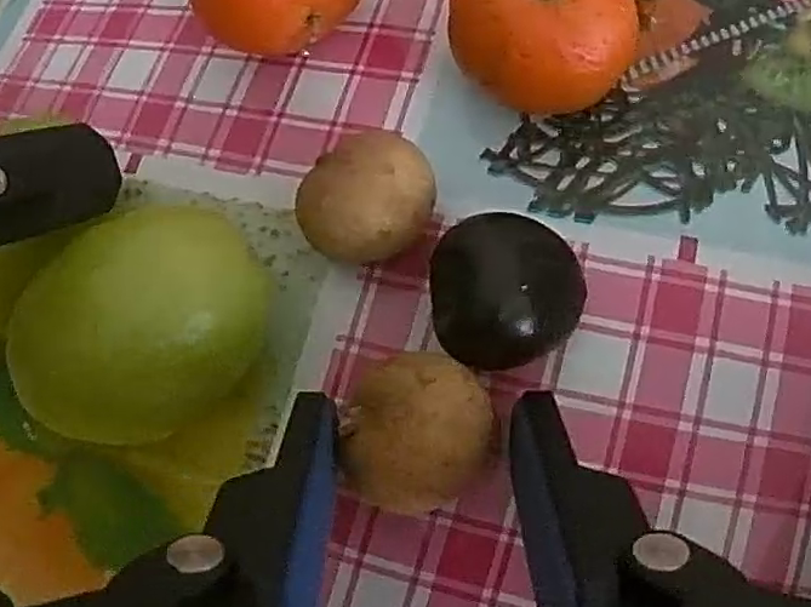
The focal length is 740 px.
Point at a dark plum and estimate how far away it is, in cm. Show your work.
Position in the image: (508, 290)
Opposite edges: (430, 298), (586, 285)
Size in the image = √((586 - 430)² + (298 - 285)²) = 157 px
Physical size ≈ 2.7 cm
Depth = focal length · physical size / size in the image = 740 · 2.7 / 157 = 12.7 cm
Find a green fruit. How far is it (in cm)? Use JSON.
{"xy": [138, 322], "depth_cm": 11.5}
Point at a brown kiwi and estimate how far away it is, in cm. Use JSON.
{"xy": [421, 429], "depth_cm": 11.0}
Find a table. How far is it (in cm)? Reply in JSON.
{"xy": [724, 387], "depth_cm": 12.4}
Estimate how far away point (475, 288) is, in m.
0.119
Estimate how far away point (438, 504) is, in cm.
11.5
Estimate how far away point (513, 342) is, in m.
0.119
